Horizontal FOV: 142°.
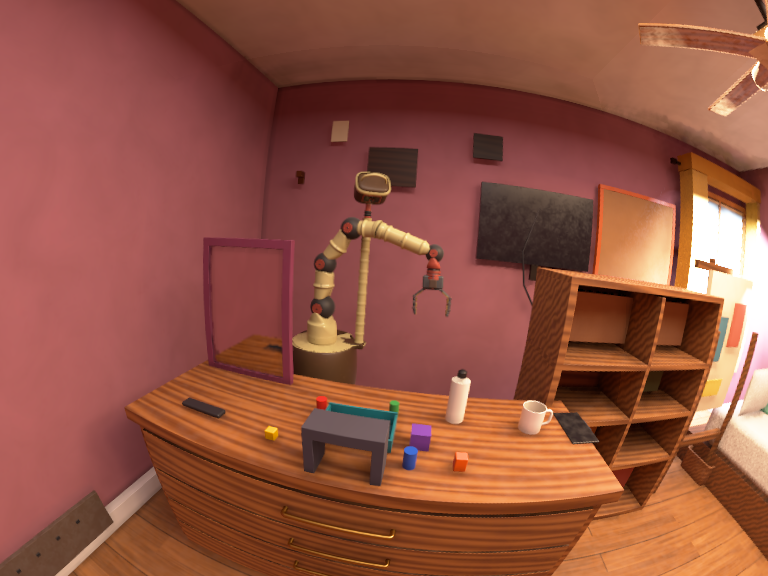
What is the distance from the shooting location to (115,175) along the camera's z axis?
985mm

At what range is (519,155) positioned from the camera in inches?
82.59

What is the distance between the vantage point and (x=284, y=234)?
2460mm

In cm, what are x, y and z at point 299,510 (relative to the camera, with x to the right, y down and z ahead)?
(-24.7, 65.0, 71.6)

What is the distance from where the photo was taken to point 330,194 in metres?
2.356

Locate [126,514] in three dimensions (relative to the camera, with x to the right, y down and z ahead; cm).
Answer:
(-135.2, 118.9, 89.4)

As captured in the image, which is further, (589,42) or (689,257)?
(689,257)

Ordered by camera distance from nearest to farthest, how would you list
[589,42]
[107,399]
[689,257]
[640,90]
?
[107,399] → [589,42] → [640,90] → [689,257]

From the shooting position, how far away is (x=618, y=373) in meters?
1.234

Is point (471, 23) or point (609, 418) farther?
point (471, 23)

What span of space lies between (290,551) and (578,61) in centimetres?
297.1

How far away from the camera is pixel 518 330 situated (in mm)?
2300

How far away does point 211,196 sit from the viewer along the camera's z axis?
69.35 inches

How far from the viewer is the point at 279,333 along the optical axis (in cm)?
118.2

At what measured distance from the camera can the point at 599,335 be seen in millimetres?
1245

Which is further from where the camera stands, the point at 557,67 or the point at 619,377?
the point at 557,67

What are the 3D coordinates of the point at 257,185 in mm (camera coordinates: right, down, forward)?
(-1044, -846, 2310)

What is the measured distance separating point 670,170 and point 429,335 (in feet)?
9.204

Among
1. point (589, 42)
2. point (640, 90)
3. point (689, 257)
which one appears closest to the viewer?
point (589, 42)

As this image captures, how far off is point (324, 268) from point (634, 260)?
245.7 cm

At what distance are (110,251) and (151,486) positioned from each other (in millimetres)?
1296

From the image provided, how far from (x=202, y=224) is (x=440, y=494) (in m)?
1.925

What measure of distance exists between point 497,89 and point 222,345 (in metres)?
2.611
